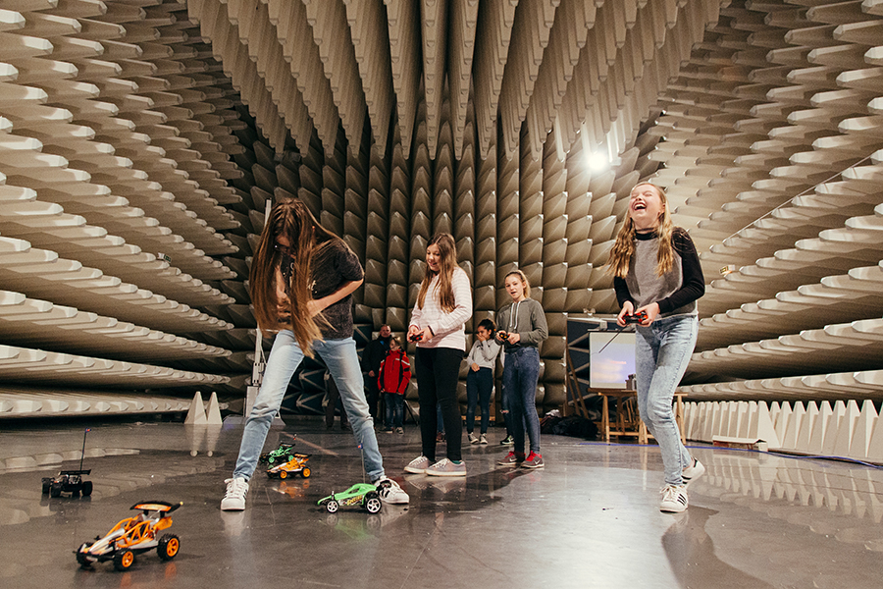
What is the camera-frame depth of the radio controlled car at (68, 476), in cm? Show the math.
Opposite edges: (87, 428), (86, 496)
Actual span across the view ≈ 27.9 cm
Span in pixels = sqrt((87 - 86)^2 + (496 - 428)^2) = 68 px
Focal length ≈ 590 px
Distance = focal length * actual span / span in pixels = 590 * 27.9 / 68 = 242.1 cm
